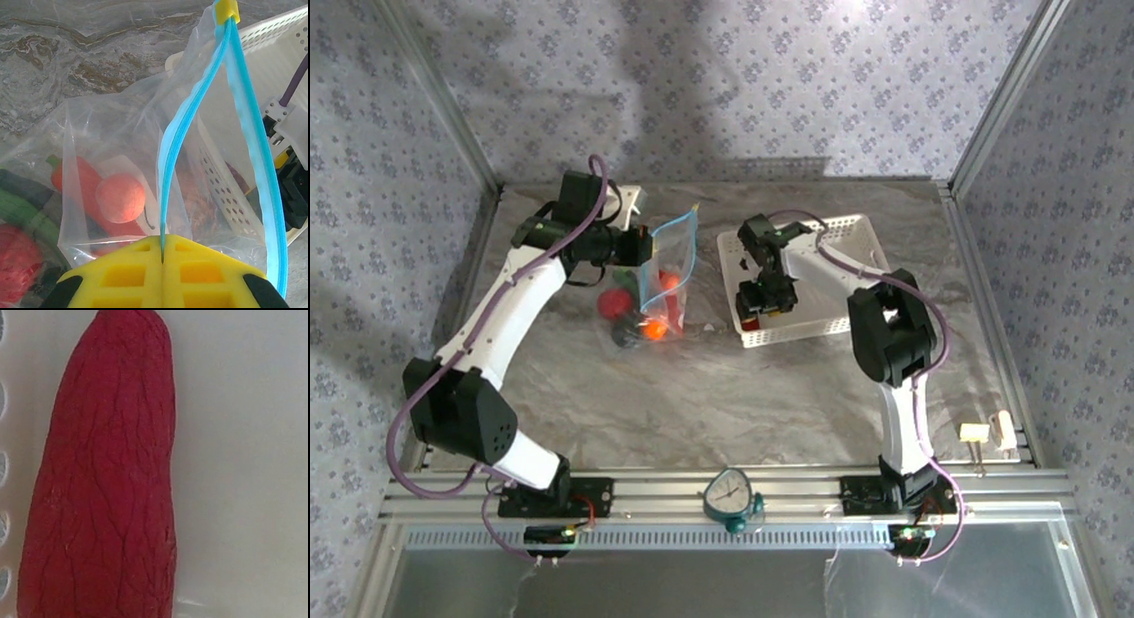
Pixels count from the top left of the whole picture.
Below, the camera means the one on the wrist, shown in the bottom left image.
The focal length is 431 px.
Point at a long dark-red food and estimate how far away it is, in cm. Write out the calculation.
Pixel: (102, 528)
Opposite edges: (27, 524), (174, 535)
Span in the image = √((174 − 27)² + (535 − 524)²) = 147 px
Actual span ≈ 3.1 cm
Depth = focal length × actual span ÷ span in the image = 431 × 3.1 ÷ 147 = 9.1 cm
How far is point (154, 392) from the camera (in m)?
0.087
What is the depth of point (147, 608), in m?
0.089
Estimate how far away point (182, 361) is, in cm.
9.8
